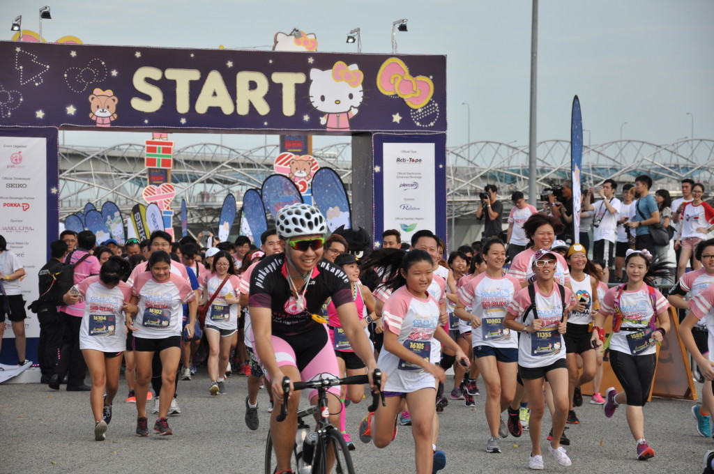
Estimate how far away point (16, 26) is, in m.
28.84
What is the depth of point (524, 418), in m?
20.25
